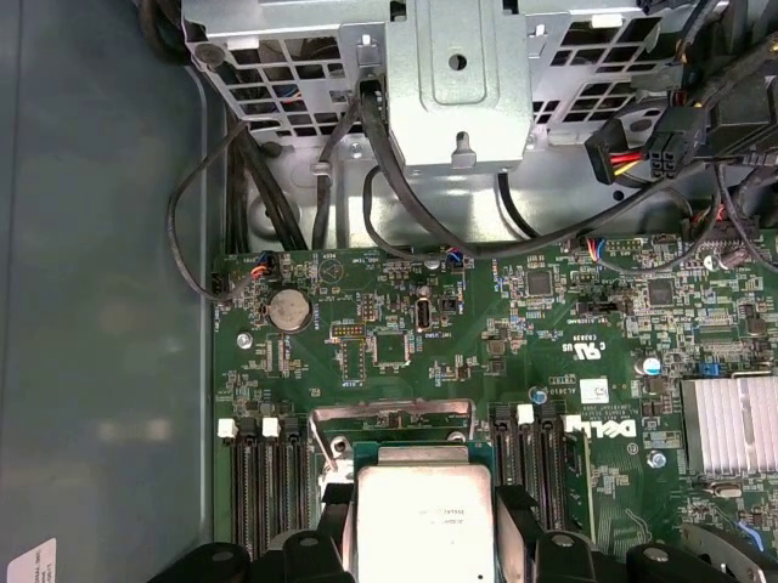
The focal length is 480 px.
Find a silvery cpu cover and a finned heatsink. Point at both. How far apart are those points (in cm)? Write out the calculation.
Silvery cpu cover: pixel (390, 417), depth ≈ 22.5 cm
Finned heatsink: pixel (728, 425), depth ≈ 21.3 cm
Gap across the image ≈ 15.1 cm
Depth gap = 22.5 − 21.3 = 1.2 cm
Total distance = √(gap across the image² + depth gap²) = √(15.1² + 1.2²) = 15.1 cm
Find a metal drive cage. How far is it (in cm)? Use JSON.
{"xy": [449, 73], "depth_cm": 16.3}
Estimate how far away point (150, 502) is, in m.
0.181
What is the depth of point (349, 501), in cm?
13.8
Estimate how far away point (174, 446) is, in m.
0.202
